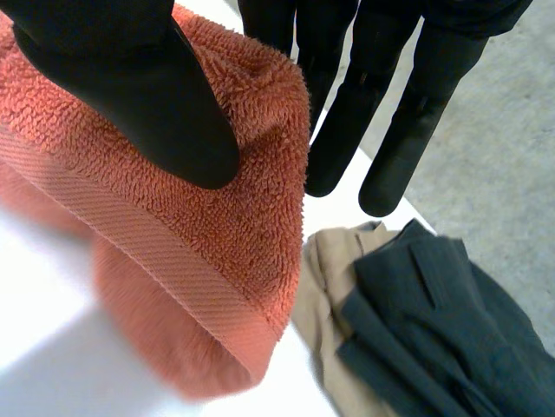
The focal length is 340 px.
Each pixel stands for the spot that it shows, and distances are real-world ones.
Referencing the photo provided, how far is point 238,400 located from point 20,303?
0.158m

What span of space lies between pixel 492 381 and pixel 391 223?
0.328m

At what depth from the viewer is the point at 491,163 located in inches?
22.38

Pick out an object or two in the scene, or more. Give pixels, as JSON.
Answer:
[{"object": "towel", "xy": [218, 226]}]

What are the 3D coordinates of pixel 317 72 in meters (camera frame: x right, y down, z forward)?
(0.017, -0.052, 0.134)

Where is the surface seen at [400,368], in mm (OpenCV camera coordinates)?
(95, 123, 257)

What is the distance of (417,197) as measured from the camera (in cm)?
65.1

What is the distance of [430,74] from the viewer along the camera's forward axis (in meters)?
0.112

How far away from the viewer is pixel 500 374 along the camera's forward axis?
0.246m

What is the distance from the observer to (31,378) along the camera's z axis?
188 mm

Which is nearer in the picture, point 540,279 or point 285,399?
point 285,399

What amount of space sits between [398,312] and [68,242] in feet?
0.825

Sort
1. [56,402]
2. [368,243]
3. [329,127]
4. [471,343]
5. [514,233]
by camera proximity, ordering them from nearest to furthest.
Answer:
1. [329,127]
2. [56,402]
3. [471,343]
4. [368,243]
5. [514,233]

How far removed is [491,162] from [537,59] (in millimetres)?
159

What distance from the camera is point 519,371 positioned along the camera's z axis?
0.250 metres

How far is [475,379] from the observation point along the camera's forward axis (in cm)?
24.7

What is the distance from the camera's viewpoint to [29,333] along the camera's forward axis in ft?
0.653

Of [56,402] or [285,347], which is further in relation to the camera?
[285,347]
